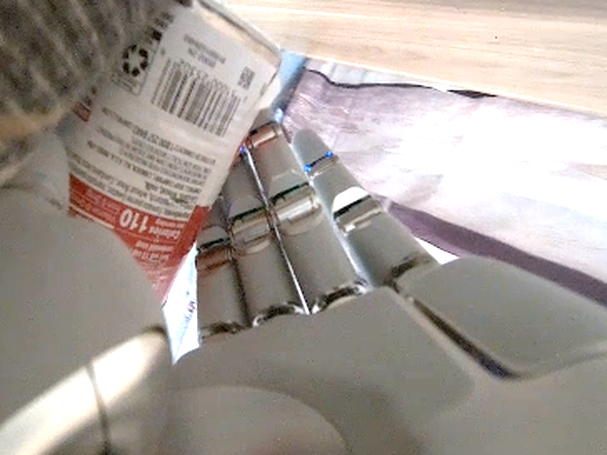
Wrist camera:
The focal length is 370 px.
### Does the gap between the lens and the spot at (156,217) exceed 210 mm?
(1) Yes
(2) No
(2)

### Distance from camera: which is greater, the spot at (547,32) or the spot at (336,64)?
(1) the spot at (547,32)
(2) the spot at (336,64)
(2)

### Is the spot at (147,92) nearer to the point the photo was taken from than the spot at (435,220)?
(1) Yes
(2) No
(1)

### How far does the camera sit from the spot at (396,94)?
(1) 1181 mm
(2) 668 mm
(2)

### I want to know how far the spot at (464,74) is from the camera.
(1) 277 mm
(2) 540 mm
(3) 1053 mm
(2)

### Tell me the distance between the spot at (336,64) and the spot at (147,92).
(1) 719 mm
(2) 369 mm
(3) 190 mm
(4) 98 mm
(1)

